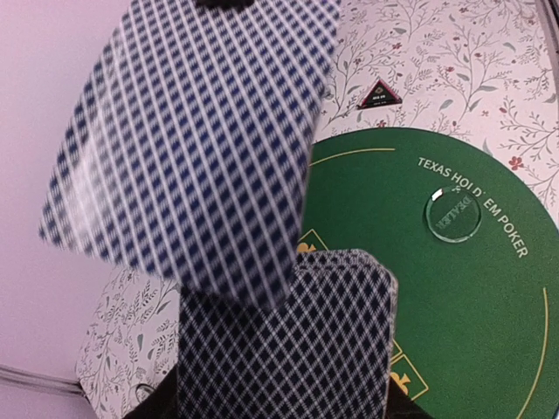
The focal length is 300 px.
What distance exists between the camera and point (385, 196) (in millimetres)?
326

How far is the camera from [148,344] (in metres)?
0.422

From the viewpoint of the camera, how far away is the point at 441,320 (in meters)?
0.234

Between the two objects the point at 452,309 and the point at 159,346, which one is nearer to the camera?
the point at 452,309

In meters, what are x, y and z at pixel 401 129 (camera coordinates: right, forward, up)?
(0.160, 0.353, 0.098)

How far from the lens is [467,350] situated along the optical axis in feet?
0.682

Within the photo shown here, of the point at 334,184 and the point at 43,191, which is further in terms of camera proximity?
the point at 43,191

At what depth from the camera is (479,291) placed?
8.90 inches

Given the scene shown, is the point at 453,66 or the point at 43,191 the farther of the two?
the point at 43,191

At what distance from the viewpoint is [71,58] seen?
428 mm

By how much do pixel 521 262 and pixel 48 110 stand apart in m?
0.725

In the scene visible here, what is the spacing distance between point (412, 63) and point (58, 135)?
24.90 inches

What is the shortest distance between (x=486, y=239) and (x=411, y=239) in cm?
8.0

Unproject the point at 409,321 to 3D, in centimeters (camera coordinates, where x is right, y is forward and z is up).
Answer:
(12.6, 25.1, -11.1)

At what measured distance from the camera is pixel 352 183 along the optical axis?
35.8 centimetres

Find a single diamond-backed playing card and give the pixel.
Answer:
[193, 140]

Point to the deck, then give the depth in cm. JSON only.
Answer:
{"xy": [288, 341], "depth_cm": 6.0}

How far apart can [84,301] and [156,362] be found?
0.902ft

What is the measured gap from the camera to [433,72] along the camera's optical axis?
0.365 m
